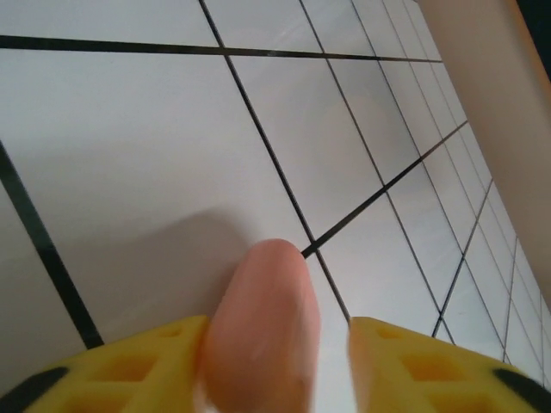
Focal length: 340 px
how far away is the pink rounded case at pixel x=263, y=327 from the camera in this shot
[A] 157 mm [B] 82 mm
[B] 82 mm
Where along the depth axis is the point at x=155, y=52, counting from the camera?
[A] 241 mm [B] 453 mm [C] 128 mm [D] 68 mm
[C] 128 mm
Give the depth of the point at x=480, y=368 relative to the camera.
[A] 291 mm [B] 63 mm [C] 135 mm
[B] 63 mm
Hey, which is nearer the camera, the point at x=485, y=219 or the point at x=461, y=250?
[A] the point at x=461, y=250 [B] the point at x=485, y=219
[A] the point at x=461, y=250
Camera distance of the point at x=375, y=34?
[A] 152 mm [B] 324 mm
[B] 324 mm
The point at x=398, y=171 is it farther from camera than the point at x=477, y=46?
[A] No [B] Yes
[A] No
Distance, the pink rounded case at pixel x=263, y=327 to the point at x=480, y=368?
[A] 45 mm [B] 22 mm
[A] 45 mm
